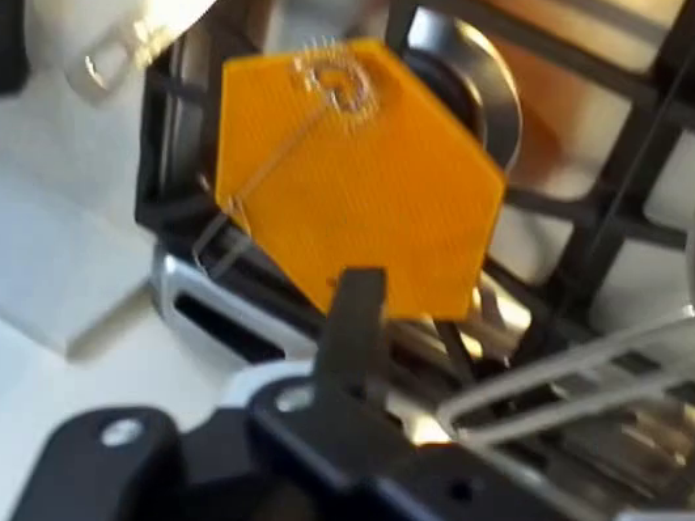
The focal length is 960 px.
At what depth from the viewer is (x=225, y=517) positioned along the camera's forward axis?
118 mm

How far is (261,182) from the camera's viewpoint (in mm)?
546

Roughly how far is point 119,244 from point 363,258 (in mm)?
240

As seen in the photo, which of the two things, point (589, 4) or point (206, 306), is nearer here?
point (589, 4)

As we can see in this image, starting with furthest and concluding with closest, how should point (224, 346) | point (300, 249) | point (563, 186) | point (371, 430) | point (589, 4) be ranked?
point (224, 346)
point (300, 249)
point (563, 186)
point (589, 4)
point (371, 430)

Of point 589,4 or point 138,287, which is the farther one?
point 138,287

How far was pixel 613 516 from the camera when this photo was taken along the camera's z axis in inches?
21.62

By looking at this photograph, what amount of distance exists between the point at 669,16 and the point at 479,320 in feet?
0.688

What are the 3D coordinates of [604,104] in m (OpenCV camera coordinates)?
(0.128, -0.078, 0.464)

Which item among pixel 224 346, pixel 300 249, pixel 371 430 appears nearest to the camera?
pixel 371 430

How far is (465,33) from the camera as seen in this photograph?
50.6 cm

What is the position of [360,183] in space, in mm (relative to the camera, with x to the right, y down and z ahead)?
(8, -41, 511)

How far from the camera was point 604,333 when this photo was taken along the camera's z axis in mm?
518

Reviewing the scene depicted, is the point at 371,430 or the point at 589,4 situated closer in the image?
the point at 371,430

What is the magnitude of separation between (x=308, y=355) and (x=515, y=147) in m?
0.188

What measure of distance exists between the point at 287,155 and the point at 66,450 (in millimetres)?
422

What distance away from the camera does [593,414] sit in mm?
537

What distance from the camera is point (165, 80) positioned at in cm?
55.7

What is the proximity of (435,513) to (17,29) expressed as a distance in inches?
25.20

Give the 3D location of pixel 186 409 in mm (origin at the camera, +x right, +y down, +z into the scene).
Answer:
(-101, 94, 639)

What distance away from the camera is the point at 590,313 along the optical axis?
51.6 centimetres

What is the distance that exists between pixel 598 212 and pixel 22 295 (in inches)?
15.76

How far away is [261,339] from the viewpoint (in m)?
0.629
